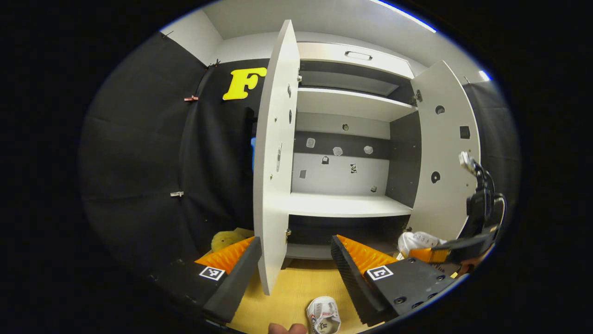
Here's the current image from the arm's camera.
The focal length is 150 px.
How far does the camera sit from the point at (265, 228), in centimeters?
21.0 cm

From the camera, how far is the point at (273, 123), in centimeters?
21.5 cm

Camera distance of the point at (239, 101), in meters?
0.835 m

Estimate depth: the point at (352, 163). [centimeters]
68.3 cm

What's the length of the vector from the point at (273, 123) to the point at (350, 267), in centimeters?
22.3 cm

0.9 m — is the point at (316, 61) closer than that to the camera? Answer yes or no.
yes

